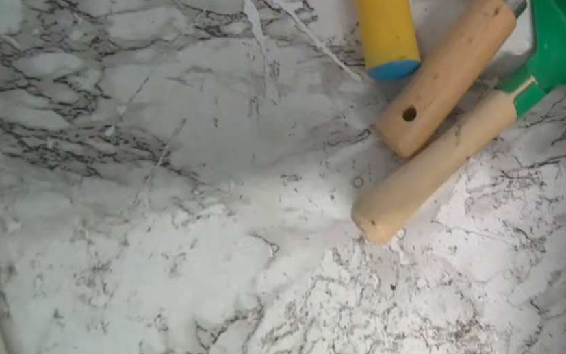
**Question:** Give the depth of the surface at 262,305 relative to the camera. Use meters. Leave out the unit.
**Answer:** 0.224

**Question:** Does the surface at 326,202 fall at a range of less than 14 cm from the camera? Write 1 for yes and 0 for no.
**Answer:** 0

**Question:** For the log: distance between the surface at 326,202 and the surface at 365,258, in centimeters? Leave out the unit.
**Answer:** 3.1

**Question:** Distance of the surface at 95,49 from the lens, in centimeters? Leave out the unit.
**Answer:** 23.8

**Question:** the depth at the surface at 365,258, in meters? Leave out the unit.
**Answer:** 0.217

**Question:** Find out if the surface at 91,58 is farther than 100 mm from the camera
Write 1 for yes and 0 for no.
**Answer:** 1

